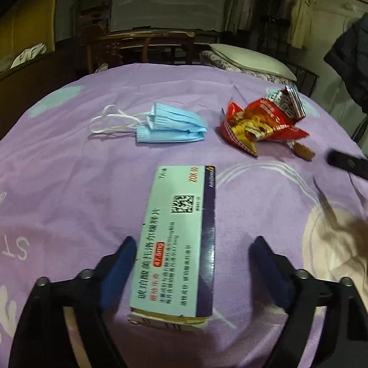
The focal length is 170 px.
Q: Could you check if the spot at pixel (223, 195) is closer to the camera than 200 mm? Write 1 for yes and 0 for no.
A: 1
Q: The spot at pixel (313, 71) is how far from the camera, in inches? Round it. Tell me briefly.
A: The spot at pixel (313, 71) is at a depth of 42 in.
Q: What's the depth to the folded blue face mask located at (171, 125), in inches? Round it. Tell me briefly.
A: The folded blue face mask located at (171, 125) is at a depth of 7 in.
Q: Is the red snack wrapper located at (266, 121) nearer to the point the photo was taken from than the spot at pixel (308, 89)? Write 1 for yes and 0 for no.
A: 1
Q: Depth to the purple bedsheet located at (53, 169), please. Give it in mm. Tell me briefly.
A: The range from the camera to the purple bedsheet located at (53, 169) is 149 mm.
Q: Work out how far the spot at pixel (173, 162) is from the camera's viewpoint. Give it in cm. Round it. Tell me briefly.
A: From the viewpoint of this photo, the spot at pixel (173, 162) is 16 cm away.
